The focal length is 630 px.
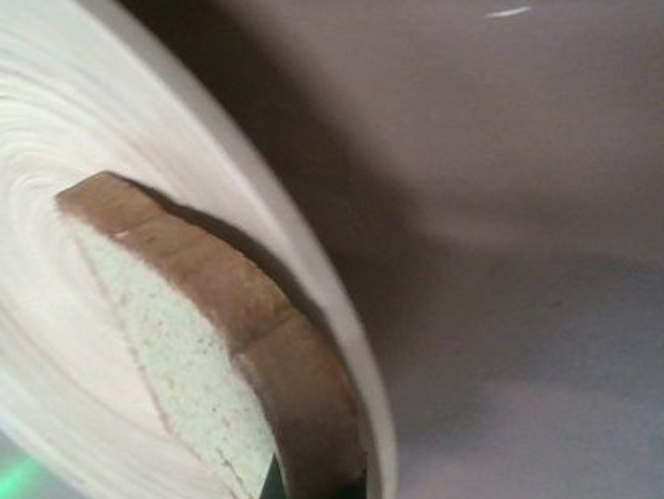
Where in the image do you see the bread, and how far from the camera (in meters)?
(191, 339), 0.162 meters

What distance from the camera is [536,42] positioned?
0.134 m

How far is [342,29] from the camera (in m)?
0.157

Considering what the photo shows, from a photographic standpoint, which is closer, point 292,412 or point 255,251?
point 292,412

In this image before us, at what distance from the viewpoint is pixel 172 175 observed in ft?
0.598

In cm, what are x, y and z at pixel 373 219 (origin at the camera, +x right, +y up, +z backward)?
(1.2, 0.9, -18.6)

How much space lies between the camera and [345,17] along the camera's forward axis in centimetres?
15.4

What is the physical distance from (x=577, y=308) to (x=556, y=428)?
0.165ft

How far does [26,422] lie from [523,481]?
0.865 feet

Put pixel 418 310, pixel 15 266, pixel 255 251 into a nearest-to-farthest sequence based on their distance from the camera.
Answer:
1. pixel 255 251
2. pixel 418 310
3. pixel 15 266

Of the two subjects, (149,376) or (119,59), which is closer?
(119,59)

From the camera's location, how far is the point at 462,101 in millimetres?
151

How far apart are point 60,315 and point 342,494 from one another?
207 mm

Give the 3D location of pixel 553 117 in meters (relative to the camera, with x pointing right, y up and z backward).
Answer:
(0.051, 0.030, -0.141)

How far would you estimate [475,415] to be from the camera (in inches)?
8.29

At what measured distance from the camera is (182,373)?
186 millimetres

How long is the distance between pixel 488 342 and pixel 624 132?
0.079m

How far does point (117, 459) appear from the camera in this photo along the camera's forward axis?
325 millimetres
